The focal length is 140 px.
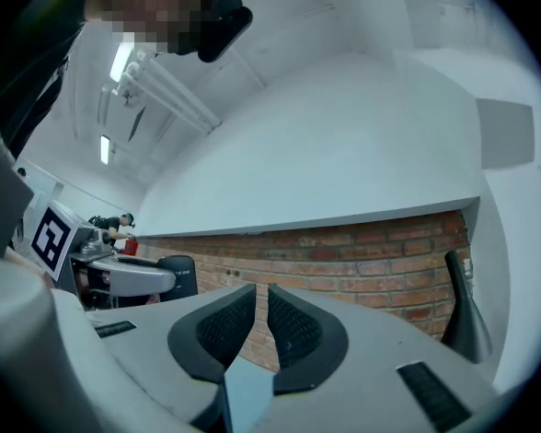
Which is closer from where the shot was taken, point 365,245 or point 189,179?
point 365,245

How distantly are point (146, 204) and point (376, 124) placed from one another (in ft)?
12.936

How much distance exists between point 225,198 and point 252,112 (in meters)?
0.913

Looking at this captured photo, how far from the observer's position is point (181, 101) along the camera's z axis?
119.2cm

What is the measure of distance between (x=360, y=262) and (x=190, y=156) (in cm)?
213.2

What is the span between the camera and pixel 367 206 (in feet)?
1.301

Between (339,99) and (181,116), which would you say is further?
(181,116)

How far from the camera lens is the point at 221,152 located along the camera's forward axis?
112.1 centimetres

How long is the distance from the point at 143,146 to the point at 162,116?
111.4cm

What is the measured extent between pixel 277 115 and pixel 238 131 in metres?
0.408

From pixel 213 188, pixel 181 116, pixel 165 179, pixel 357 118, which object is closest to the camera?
pixel 357 118

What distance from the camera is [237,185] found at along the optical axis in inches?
31.18

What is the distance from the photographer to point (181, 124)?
1.791m

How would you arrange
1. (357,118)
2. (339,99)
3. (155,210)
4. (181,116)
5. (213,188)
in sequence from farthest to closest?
1. (155,210)
2. (181,116)
3. (213,188)
4. (339,99)
5. (357,118)

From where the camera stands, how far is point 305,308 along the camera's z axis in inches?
2.92

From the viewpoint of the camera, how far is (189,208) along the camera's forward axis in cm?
106.9

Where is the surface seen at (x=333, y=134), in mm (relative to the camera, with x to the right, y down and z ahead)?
(292, -371, 557)

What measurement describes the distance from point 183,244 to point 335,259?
1.282 metres

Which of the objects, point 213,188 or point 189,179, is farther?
point 189,179

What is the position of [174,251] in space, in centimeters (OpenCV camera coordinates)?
(-100.5, 36.7, 126.1)

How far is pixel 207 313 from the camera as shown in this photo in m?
0.060

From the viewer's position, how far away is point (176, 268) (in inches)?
5.74

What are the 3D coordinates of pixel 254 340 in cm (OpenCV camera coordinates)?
(-7.2, 59.9, 54.2)
